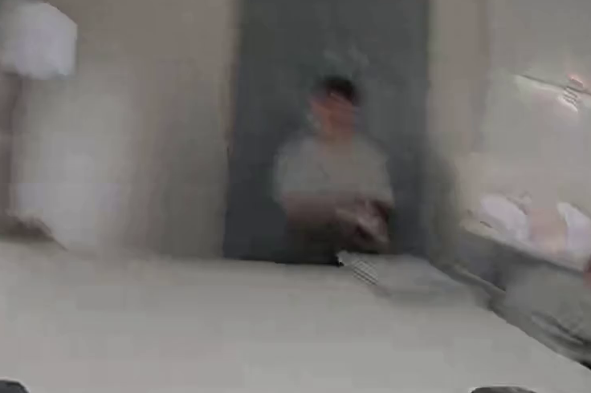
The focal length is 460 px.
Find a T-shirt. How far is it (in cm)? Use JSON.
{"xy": [315, 168], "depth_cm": 199.0}
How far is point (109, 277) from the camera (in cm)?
114.6
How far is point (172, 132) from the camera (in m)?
2.86
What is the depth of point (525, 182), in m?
2.89
